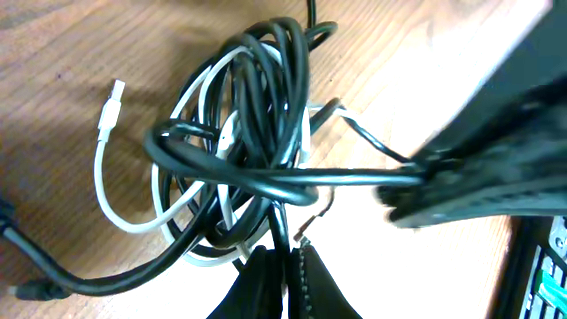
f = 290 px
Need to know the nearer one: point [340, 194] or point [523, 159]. The nearer one is point [523, 159].
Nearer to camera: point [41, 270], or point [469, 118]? I'd say point [469, 118].
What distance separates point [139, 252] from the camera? It's roughly 155 millimeters from the lens.
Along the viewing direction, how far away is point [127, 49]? I'd say 170 millimeters.
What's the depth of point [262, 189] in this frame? Roughly 69 millimeters.
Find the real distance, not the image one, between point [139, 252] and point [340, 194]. About 136 millimeters apart.
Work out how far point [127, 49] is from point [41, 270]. I get 126 millimeters.
